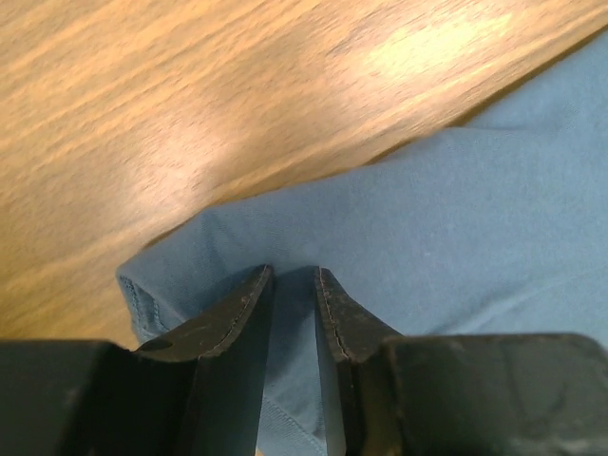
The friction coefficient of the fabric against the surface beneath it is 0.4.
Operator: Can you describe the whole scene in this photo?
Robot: A piece of blue-grey fabric lies across a brown wood-grain surface. Two dark gripper fingers reach in from the bottom edge, over the fabric.
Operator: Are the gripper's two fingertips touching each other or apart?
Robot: Slightly apart
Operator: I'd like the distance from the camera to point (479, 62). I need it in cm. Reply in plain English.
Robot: The estimated depth of point (479, 62) from the camera is 14.0 centimetres.
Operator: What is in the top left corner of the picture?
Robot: It is a brown surface with a wood grain.
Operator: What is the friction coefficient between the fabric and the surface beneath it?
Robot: 0.4
